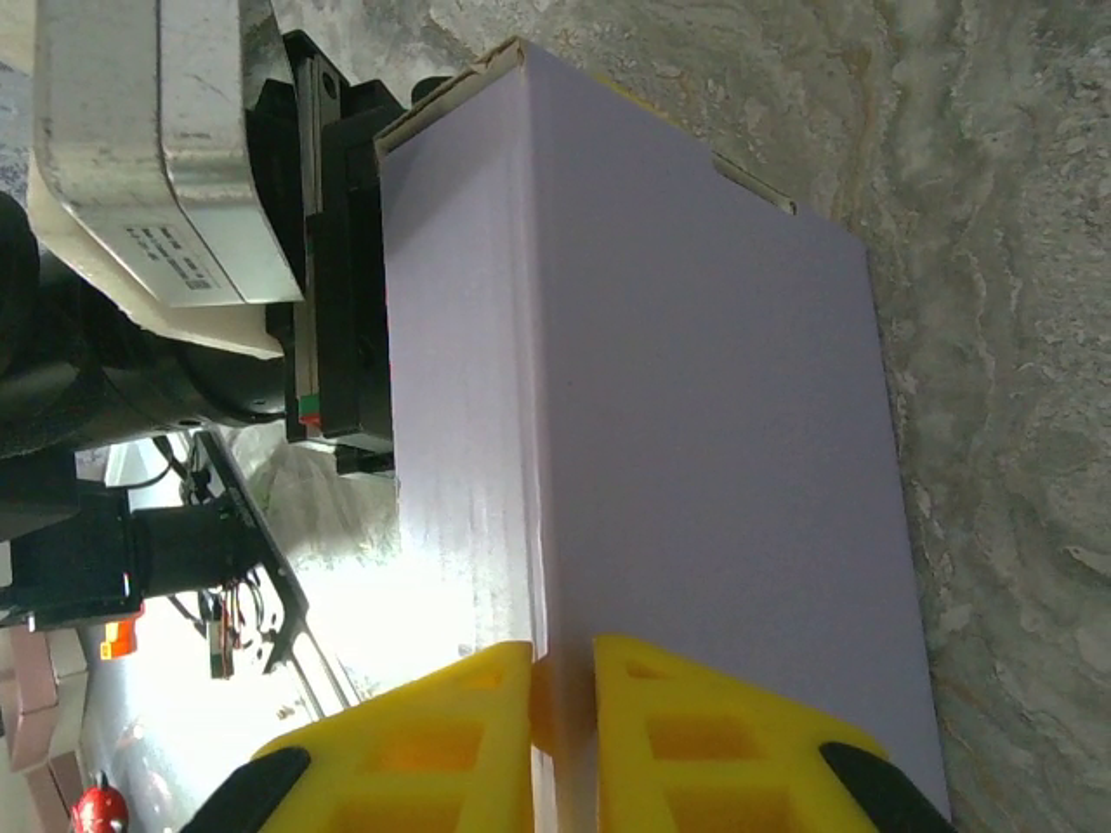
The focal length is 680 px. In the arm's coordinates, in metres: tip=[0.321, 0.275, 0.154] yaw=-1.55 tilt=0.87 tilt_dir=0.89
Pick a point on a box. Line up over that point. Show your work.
Box: pixel (646, 438)
Going straight down, the gripper lands at: (671, 637)
Gap right in the image: about 0.000 m
Gap up in the image: about 0.033 m
Image right, in the arm's axes = (cos(yaw), sin(yaw)) = (cos(-1.55), sin(-1.55)) = (0.021, -1.000)
Image up, in the arm's axes = (-sin(yaw), cos(yaw)) = (1.000, 0.021)
Move = gap right * image right + gap up * image up = 0.000 * (0.021, -1.000) + 0.033 * (1.000, 0.021) = (0.033, 0.001) m
Target = tip + move = (0.321, 0.275) + (0.033, 0.001) = (0.354, 0.276) m
Length of the move = sqrt(0.033^2 + 0.001^2) = 0.033 m
Lined up to begin with (within 0.02 m)? 0.033 >= 0.02, so no
